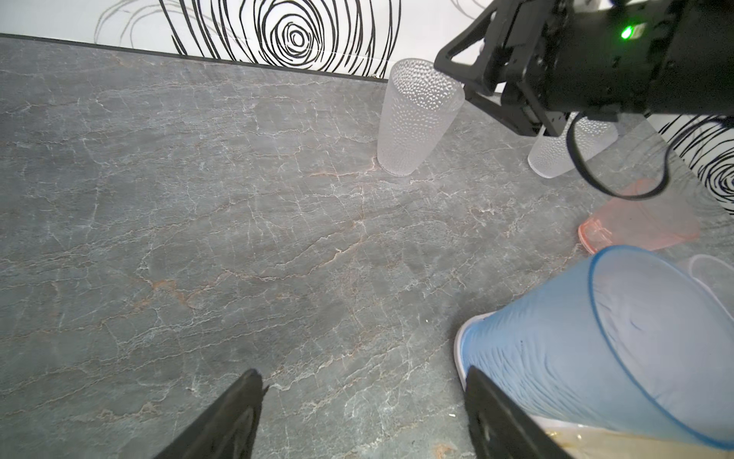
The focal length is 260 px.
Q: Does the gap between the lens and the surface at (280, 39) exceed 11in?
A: Yes
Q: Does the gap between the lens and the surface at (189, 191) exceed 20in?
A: No
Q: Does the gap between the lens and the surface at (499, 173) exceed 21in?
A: No
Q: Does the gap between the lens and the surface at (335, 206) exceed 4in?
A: Yes
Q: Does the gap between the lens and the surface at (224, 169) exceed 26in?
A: No
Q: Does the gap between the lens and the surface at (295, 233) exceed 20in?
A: No
